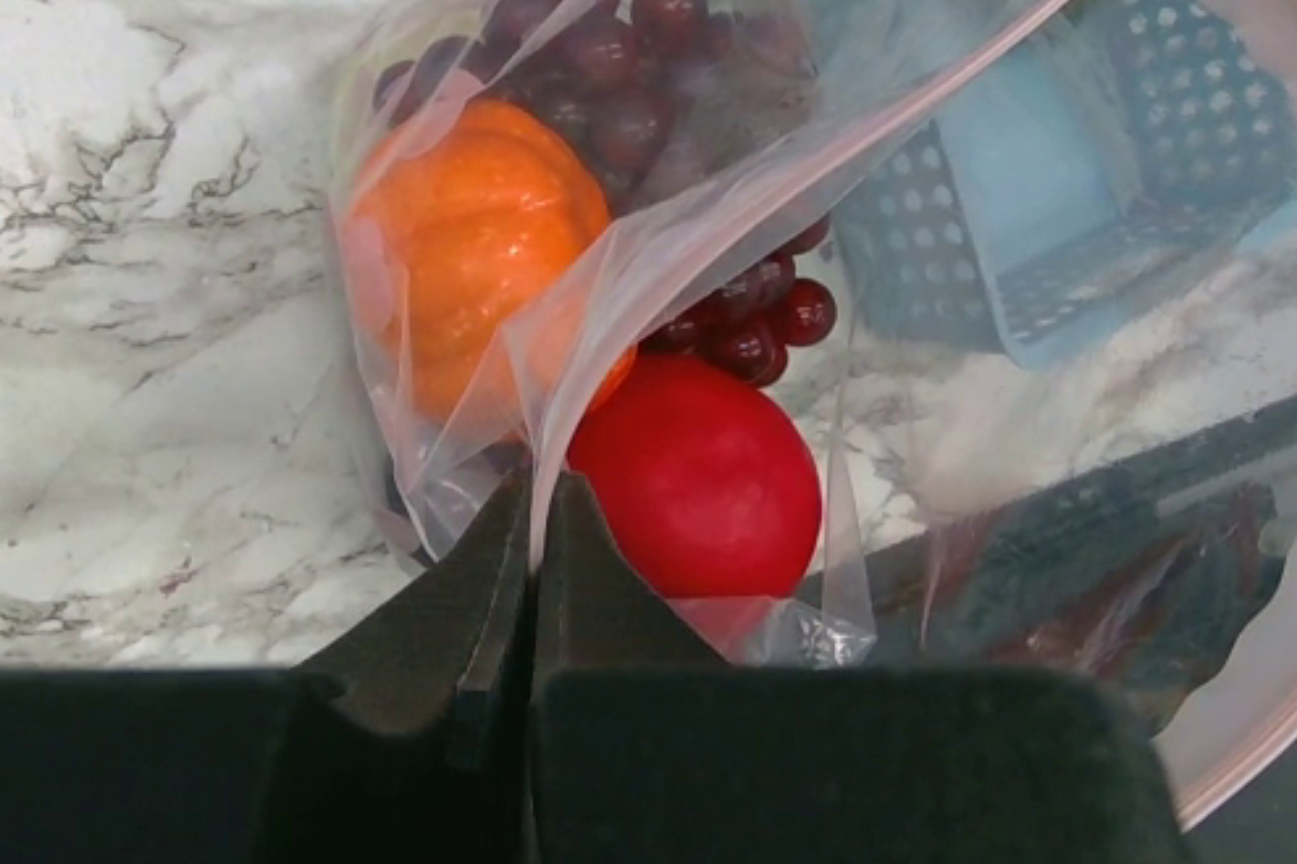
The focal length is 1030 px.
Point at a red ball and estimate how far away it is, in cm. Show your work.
Location: (699, 468)
Edges: (613, 395), (799, 581)
Size in pixels = √((799 - 613)² + (581 - 395)²) = 263 px
Actual size ≈ 6.5 cm
Depth = focal length × actual size / size in pixels = 1030 × 6.5 / 263 = 25.5 cm
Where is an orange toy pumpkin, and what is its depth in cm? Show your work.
Location: (484, 216)
Edges: (379, 337), (550, 131)
Size in pixels = √((550 - 379)² + (337 - 131)²) = 268 px
Actual size ≈ 6.1 cm
Depth = focal length × actual size / size in pixels = 1030 × 6.1 / 268 = 23.4 cm
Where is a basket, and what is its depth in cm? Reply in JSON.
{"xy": [1020, 242], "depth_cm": 47.7}
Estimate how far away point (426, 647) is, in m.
0.083
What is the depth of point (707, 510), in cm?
24.5
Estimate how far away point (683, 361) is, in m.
0.277
